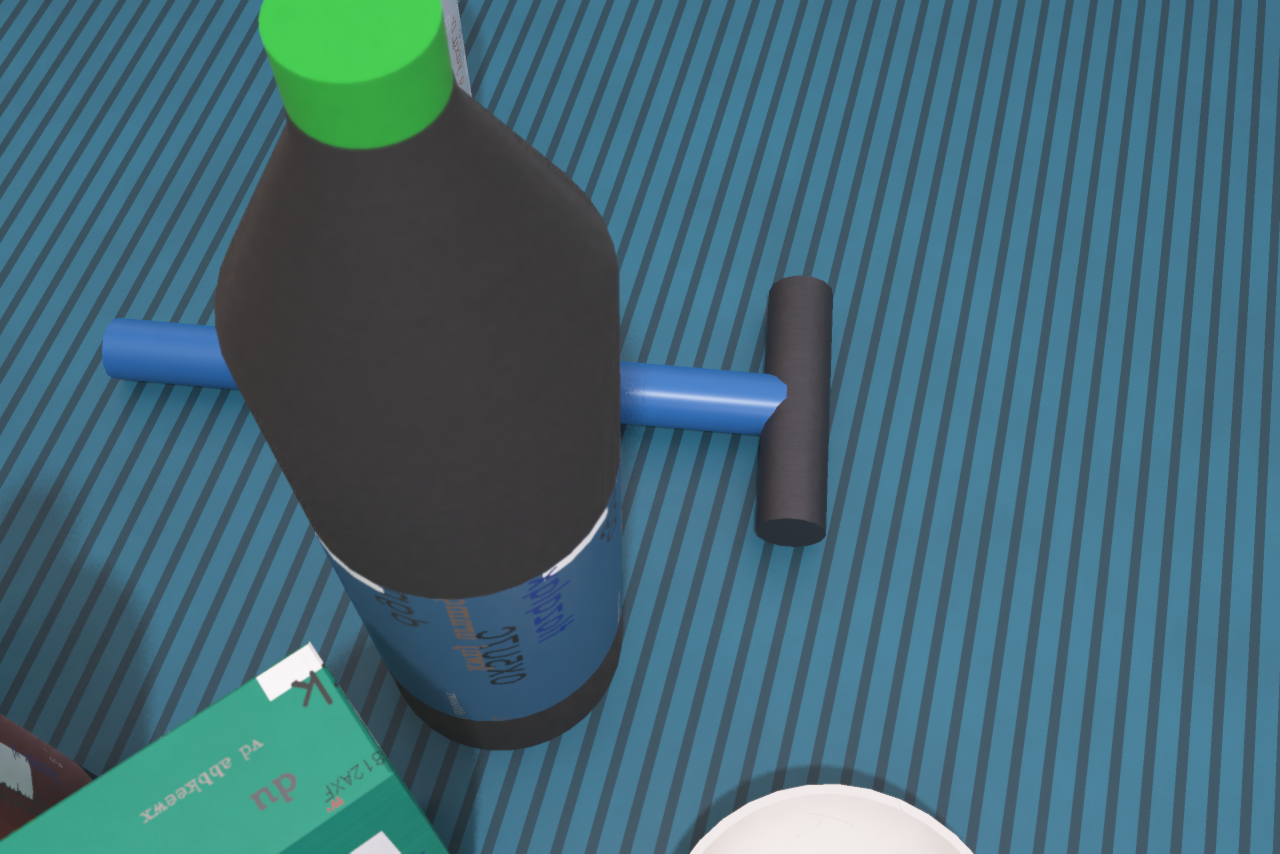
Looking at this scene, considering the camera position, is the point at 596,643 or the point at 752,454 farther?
the point at 752,454

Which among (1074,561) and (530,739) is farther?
(1074,561)

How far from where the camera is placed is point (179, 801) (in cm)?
28.8

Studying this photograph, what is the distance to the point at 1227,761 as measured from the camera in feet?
1.534

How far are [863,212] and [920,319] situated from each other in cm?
6.0

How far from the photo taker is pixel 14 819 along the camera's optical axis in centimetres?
34.7

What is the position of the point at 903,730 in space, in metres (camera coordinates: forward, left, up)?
(0.472, -0.096, -0.111)

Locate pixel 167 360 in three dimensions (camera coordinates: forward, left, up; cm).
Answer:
(51.7, 18.9, 2.7)

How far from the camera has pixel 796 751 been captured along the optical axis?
1.535ft

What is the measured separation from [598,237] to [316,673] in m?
0.121

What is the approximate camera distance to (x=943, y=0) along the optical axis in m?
0.645

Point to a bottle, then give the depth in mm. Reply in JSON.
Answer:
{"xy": [435, 371], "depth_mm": 251}

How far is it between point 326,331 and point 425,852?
7.11 inches

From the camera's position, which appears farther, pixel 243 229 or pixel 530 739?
pixel 530 739

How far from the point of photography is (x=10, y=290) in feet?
1.832

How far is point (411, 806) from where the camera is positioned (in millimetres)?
320

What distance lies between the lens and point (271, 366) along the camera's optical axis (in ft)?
0.849

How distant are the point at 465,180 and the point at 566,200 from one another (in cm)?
3.8
